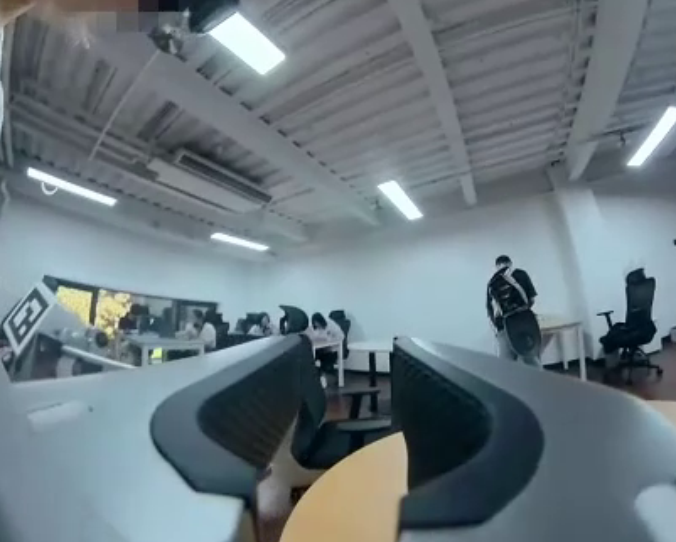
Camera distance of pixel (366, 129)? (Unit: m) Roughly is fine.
2.42
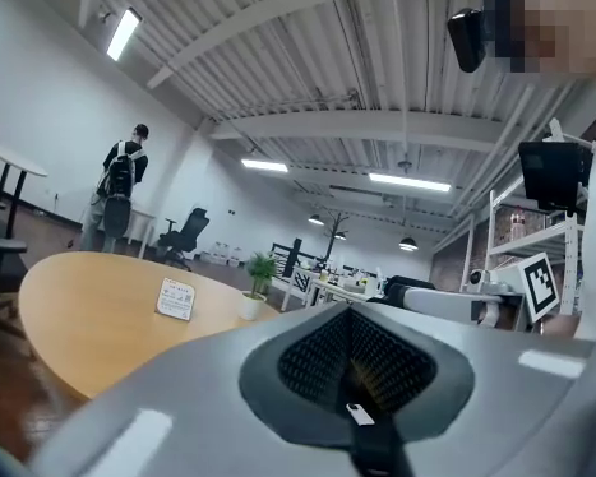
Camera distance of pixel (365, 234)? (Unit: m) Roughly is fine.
4.84
